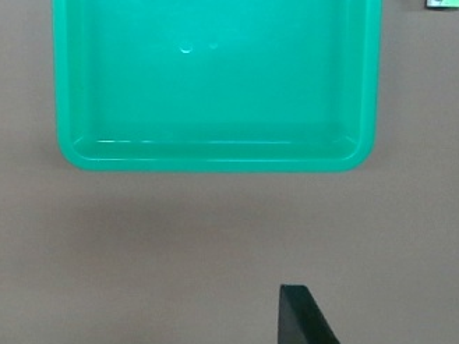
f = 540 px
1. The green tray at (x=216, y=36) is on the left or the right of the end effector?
Right, that's it.
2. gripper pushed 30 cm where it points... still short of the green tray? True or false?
true
